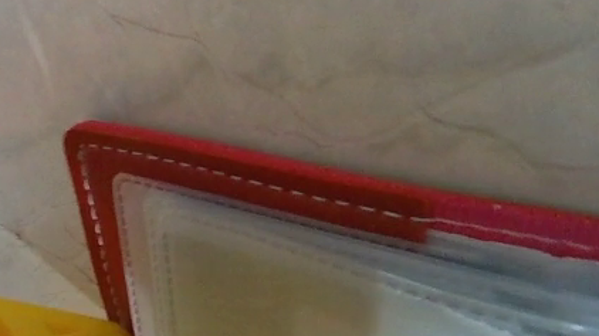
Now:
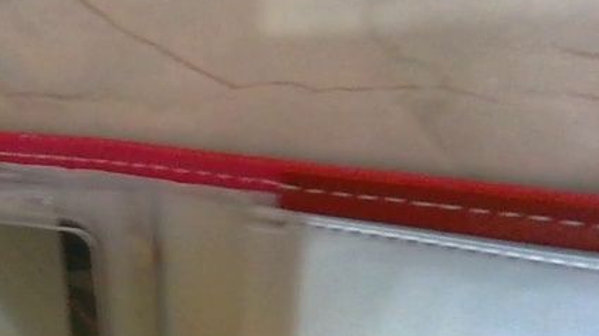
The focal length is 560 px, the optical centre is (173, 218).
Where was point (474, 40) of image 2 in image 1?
out of view
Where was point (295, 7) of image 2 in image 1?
out of view
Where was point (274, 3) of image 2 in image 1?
out of view
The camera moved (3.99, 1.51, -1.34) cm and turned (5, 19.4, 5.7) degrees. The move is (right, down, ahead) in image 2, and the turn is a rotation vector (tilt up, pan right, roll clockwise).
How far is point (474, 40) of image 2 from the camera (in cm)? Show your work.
In image 1: out of view, so can't triangulate
Depth by eye ≈ 6.0 cm
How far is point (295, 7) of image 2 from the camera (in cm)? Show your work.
In image 1: out of view, so can't triangulate
Depth by eye ≈ 6.4 cm
